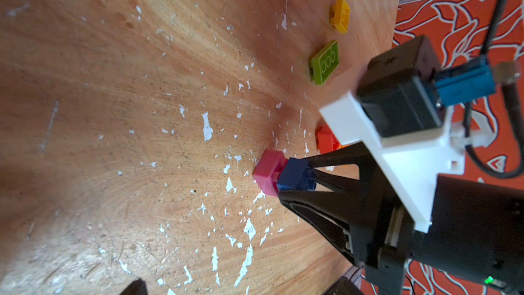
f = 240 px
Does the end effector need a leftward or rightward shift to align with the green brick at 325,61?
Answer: right
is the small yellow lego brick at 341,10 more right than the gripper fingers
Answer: Yes
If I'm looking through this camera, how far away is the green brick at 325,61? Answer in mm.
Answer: 295
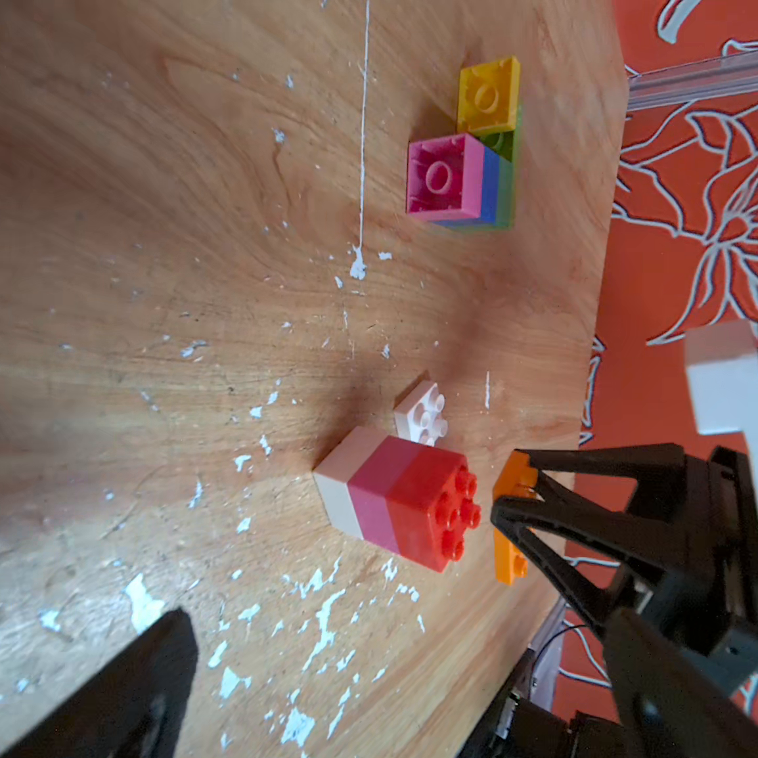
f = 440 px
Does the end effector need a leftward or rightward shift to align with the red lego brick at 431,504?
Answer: right
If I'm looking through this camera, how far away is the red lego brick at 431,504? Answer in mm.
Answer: 158
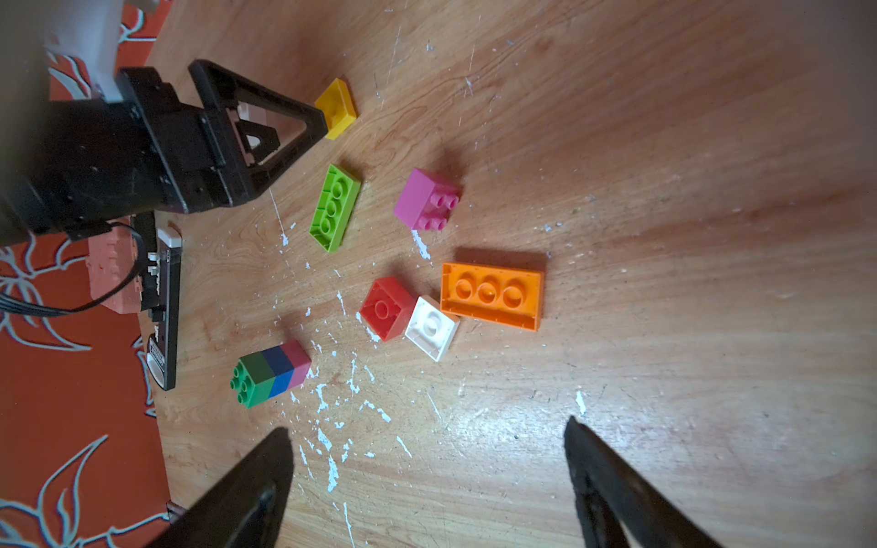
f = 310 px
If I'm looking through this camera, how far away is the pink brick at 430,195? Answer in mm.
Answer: 185
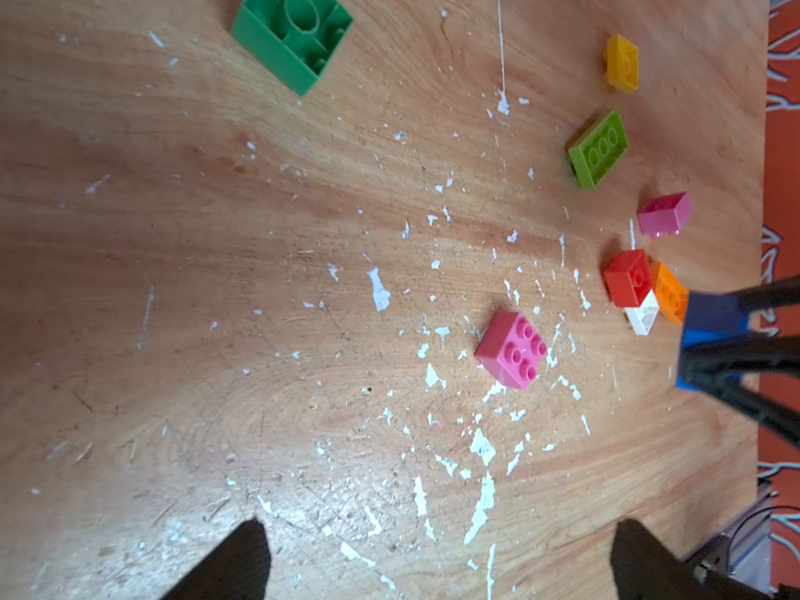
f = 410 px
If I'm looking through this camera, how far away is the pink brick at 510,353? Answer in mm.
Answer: 223
